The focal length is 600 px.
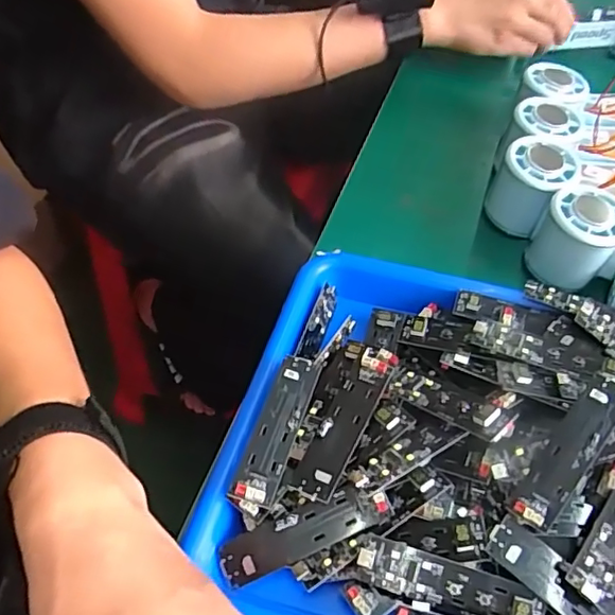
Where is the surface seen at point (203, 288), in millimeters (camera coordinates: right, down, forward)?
(-118, -20, 689)

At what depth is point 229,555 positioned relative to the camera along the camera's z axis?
12.25 inches

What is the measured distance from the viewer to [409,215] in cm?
66.9

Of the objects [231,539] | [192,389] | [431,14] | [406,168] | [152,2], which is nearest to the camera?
[231,539]

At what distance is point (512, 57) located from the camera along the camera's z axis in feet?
1.98

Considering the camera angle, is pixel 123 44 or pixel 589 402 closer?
pixel 589 402

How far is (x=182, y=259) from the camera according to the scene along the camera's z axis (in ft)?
2.22

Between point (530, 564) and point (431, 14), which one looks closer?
point (530, 564)

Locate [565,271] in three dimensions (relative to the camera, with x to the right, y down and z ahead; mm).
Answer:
(189, -26, 433)

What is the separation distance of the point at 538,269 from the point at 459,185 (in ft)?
0.70

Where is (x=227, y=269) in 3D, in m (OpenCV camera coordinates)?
(-0.085, -0.040, 0.652)

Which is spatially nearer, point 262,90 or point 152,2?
point 152,2

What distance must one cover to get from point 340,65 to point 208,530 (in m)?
0.46

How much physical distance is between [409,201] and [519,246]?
0.20 metres

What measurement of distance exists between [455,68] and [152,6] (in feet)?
0.98

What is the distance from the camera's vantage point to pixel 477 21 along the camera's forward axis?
0.59 metres

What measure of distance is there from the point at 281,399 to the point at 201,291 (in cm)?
36.9

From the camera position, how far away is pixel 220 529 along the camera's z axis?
31.8 cm

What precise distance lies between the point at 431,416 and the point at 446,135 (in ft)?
1.27

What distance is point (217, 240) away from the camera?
64.4 cm

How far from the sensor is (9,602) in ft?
0.92

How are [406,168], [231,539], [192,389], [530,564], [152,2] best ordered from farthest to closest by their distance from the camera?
[192,389]
[406,168]
[152,2]
[231,539]
[530,564]

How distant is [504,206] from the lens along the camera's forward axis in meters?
0.47
